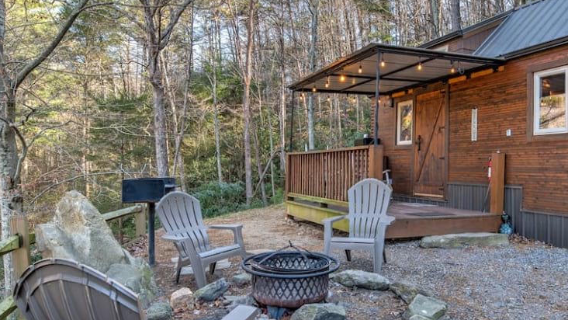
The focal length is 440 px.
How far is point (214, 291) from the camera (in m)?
3.46
